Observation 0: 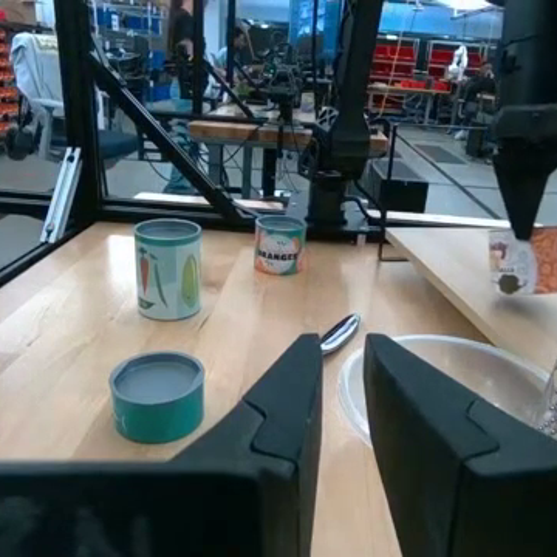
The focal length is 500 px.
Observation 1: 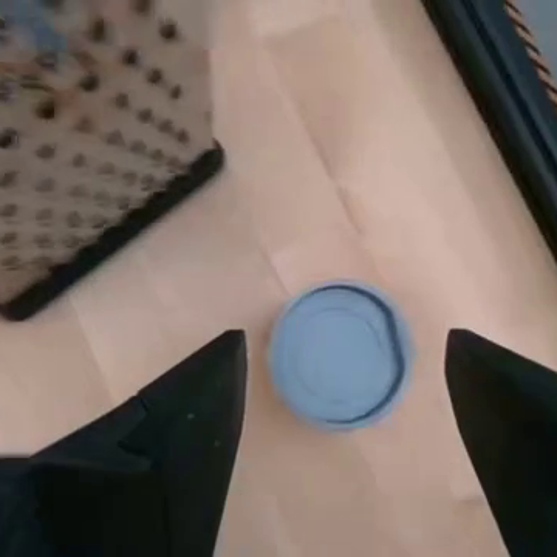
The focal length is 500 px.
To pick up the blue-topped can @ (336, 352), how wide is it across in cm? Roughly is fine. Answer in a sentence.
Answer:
A grasp on the blue-topped can @ (336, 352) requires a jaw opening of about 6 centimeters.
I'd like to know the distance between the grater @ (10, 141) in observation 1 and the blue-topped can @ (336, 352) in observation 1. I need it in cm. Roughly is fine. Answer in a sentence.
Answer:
Going straight from the grater @ (10, 141) in observation 1 to the blue-topped can @ (336, 352) in observation 1 covers 15 centimeters.
